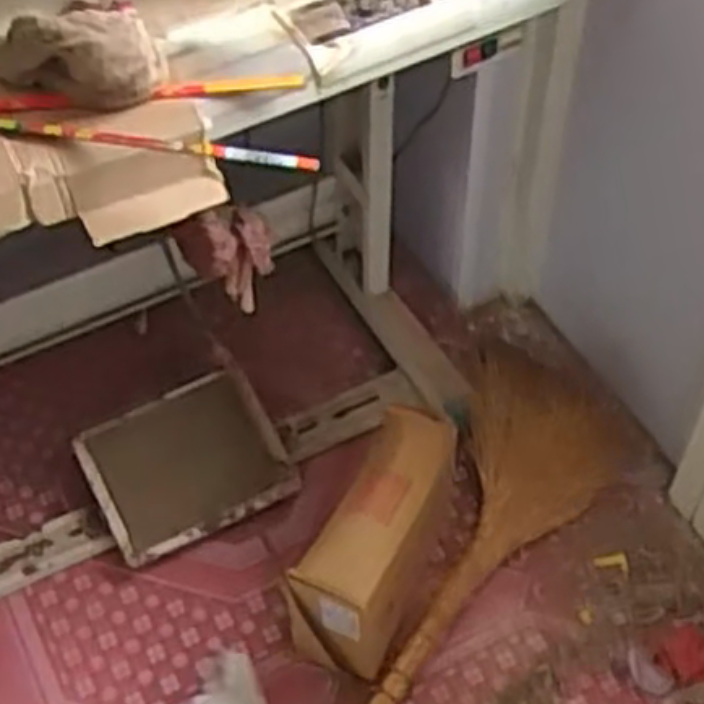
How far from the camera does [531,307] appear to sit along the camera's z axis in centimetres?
172.8

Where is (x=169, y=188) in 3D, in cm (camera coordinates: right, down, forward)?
(-16.7, -14.8, 101.2)

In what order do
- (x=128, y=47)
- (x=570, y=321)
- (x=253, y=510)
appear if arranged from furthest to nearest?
(x=570, y=321), (x=253, y=510), (x=128, y=47)

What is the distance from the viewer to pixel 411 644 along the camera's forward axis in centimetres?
136.3

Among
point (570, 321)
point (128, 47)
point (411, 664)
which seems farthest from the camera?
point (570, 321)

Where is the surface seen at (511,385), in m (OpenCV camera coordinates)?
(0.242, 0.052, 1.625)

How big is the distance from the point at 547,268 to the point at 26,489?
86.3 centimetres

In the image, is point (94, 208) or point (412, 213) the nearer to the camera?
point (94, 208)

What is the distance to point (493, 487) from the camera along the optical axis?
1.500 m

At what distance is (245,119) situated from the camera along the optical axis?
1.039 meters

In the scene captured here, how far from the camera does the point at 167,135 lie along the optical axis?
1.003m

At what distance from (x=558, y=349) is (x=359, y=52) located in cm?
75.5

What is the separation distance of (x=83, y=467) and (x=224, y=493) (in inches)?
8.44

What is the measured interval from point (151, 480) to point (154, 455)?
0.038 meters

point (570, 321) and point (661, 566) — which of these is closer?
point (661, 566)

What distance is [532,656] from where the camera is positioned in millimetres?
1394

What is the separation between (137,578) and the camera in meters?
1.502

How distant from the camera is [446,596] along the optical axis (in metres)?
1.410

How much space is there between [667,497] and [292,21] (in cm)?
85.8

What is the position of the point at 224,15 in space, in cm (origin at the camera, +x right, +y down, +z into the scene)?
(-12.4, -32.9, 109.3)

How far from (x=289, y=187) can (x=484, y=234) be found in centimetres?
31.3

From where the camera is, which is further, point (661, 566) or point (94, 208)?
point (661, 566)

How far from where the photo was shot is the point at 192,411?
1590 mm
